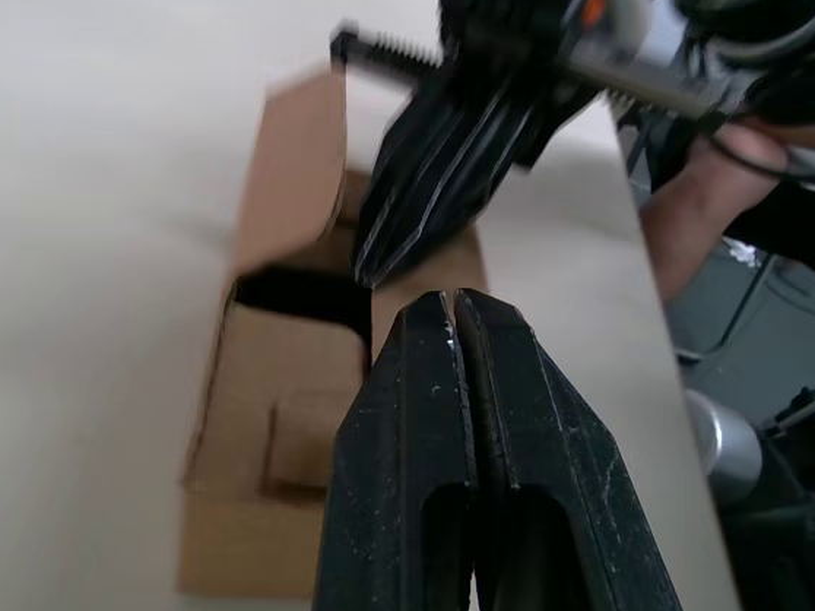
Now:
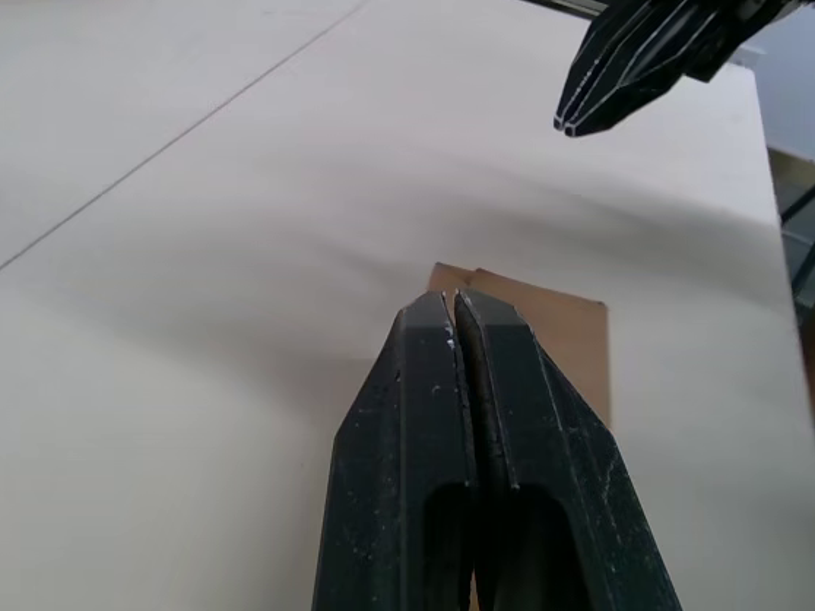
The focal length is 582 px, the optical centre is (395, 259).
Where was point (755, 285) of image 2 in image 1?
[603, 192]
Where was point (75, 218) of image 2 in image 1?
out of view
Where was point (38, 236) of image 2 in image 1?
out of view
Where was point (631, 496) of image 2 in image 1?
on the gripper
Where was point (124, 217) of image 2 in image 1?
out of view
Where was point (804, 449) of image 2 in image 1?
[662, 345]
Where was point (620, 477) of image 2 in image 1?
on the gripper
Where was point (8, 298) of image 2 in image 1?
out of view
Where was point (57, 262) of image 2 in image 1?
out of view
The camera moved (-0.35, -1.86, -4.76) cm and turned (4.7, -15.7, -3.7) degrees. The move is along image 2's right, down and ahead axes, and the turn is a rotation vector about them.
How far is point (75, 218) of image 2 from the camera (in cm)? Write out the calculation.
Same point in image 1: out of view, so can't triangulate
Estimated depth: about 31.0 cm
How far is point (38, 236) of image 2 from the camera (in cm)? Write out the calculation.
Same point in image 1: out of view, so can't triangulate
Estimated depth: about 29.8 cm
